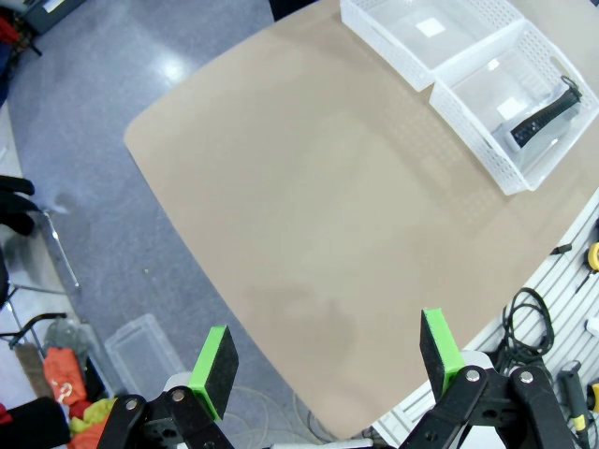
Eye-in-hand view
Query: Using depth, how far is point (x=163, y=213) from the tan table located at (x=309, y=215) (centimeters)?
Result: 116.7 centimeters
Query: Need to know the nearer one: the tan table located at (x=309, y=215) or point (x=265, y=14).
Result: the tan table located at (x=309, y=215)
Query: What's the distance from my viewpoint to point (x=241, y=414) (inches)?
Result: 51.0 inches
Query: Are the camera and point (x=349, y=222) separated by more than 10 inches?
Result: yes
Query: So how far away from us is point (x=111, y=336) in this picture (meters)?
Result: 1.358 meters
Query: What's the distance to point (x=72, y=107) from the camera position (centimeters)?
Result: 156.8 centimeters
